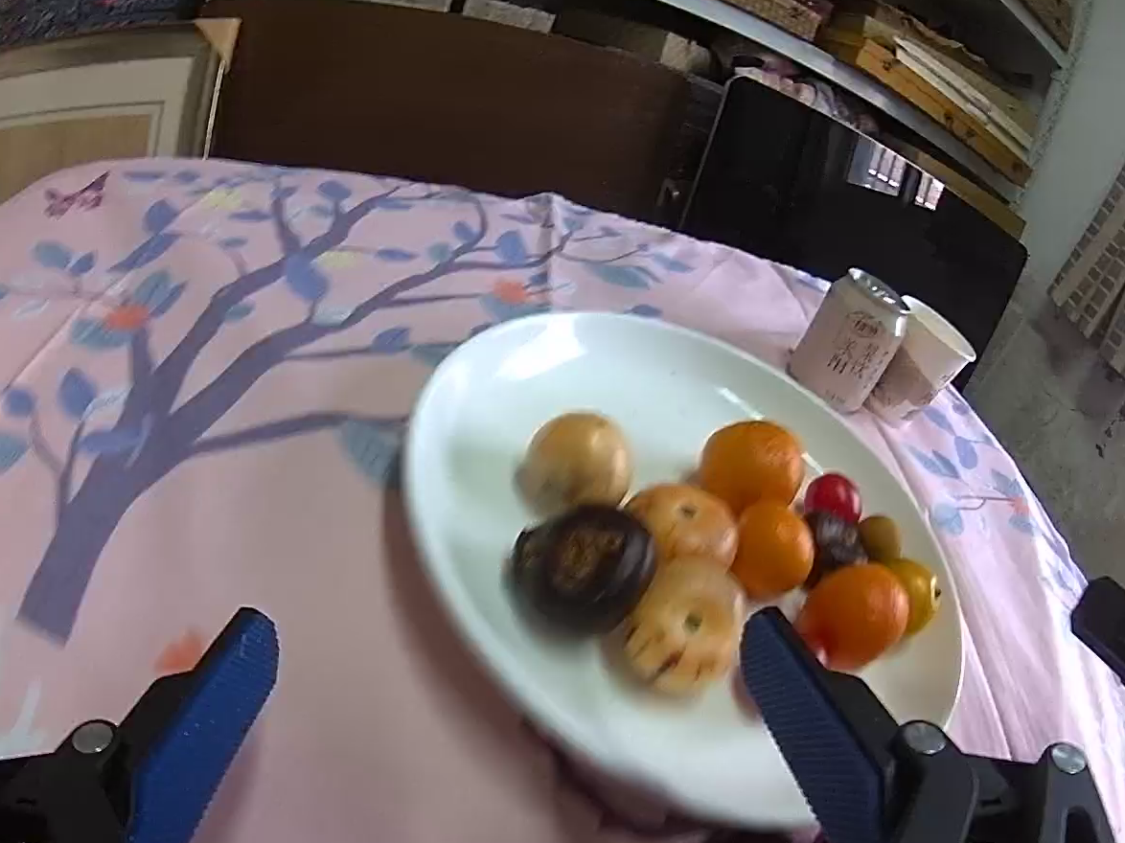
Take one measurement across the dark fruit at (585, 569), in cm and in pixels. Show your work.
True size ~ 4.1 cm
Edge pixels: (559, 514), (613, 628)
Size in pixels = sqrt((613 - 559)**2 + (628 - 514)**2) = 126 px
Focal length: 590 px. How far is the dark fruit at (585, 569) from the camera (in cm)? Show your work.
Distance = focal length * true size / size in pixels = 590 * 4.1 / 126 = 19.2 cm
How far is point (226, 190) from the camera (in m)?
0.373
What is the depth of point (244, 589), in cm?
17.5
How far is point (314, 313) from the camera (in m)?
0.291
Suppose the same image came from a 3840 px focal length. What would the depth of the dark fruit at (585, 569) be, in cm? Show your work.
Distance = focal length * true size / size in pixels = 3840 * 4.1 / 126 = 125.0 cm
